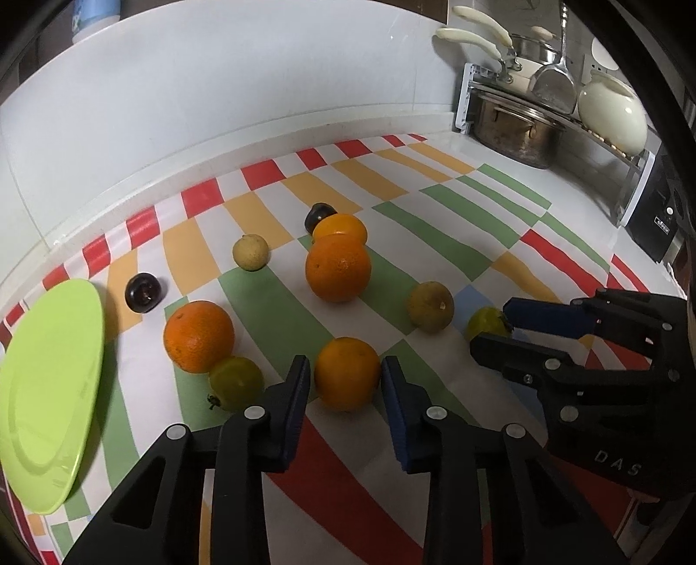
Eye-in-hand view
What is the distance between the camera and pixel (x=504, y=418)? 11.4 cm.
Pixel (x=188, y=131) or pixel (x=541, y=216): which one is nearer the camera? Pixel (x=188, y=131).
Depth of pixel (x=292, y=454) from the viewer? 7.3 cm.
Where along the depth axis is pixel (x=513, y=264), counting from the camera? 19.1 cm.
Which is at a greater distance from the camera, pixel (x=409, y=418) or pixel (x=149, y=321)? Pixel (x=149, y=321).
